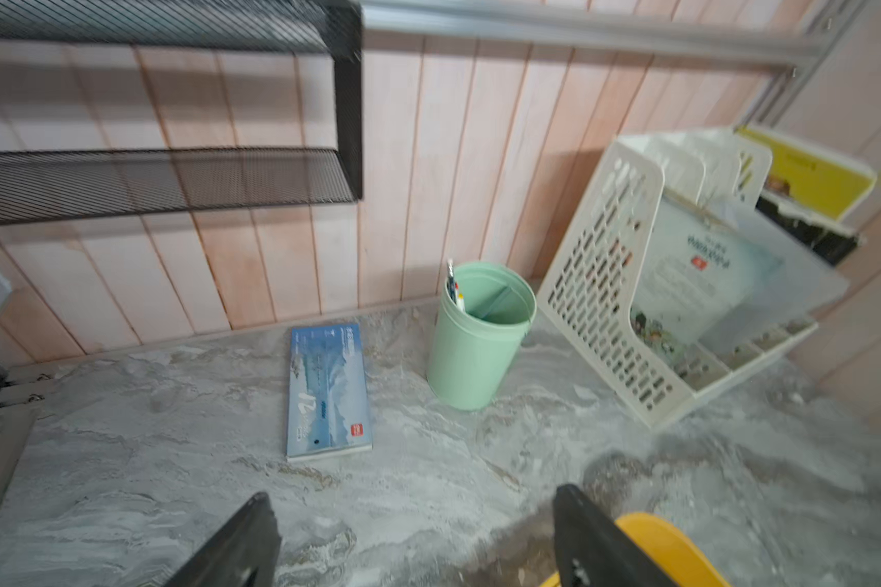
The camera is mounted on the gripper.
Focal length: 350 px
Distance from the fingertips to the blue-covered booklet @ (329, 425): 34.0 centimeters.
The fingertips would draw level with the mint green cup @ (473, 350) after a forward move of 26.0 centimeters.
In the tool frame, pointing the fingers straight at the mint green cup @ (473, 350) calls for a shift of 6.5 centimeters right and 12.8 centimeters down.
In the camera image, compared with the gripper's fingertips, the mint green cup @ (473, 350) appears higher.
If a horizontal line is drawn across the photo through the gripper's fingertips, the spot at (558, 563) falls below it.
